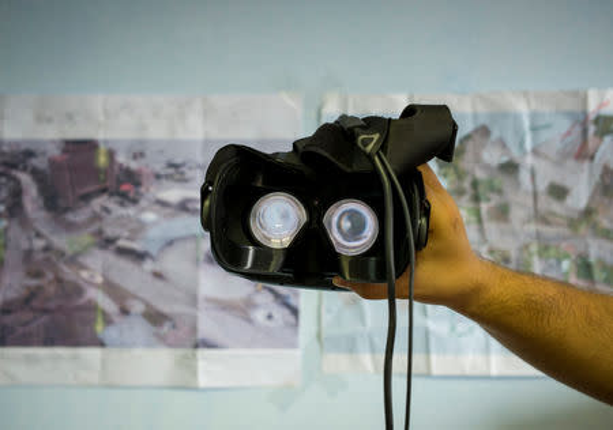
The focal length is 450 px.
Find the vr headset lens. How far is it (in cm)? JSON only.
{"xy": [277, 219], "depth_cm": 39.3}
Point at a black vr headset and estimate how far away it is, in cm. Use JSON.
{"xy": [324, 200], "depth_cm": 38.5}
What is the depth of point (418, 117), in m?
0.352
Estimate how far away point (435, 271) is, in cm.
42.5
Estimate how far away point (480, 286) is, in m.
0.443
